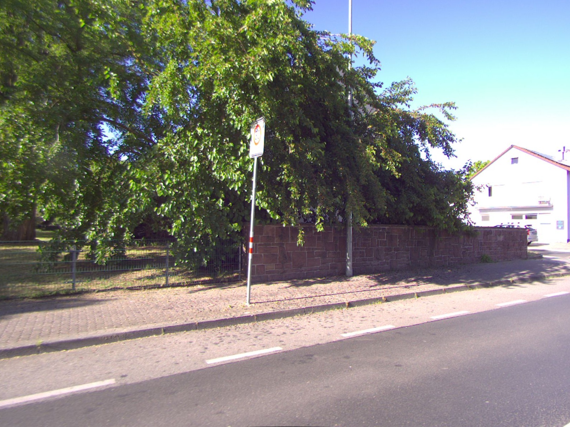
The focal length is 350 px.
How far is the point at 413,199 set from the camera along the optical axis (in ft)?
35.0

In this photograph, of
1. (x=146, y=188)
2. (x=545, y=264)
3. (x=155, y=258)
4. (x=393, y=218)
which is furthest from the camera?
(x=545, y=264)

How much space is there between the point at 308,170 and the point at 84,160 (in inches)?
212

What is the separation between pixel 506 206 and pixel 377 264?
30043 millimetres

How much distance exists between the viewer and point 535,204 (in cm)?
3209

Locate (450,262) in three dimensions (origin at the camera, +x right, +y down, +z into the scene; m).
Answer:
(5.87, 1.68, 12.35)

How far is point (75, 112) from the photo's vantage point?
8369 millimetres

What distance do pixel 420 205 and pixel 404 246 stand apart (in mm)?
1410

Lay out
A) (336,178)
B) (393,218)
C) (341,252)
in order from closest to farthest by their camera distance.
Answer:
1. (336,178)
2. (341,252)
3. (393,218)

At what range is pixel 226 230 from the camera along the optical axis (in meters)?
8.82

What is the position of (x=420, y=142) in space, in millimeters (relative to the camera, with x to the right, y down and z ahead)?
(3787, -1912, 9746)

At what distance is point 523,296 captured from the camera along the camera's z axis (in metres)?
7.42

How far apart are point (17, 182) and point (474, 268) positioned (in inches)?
500

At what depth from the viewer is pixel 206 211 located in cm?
745

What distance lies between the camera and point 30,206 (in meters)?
7.87

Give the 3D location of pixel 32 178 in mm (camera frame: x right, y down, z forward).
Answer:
(-4852, -647, 6816)

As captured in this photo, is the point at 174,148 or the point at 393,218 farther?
the point at 393,218

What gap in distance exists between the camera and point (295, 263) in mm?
9391

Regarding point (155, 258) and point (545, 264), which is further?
point (545, 264)

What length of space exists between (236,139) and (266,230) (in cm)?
248

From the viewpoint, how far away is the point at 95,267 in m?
8.38

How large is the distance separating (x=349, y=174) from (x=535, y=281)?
594 centimetres

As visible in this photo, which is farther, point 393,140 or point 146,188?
point 393,140
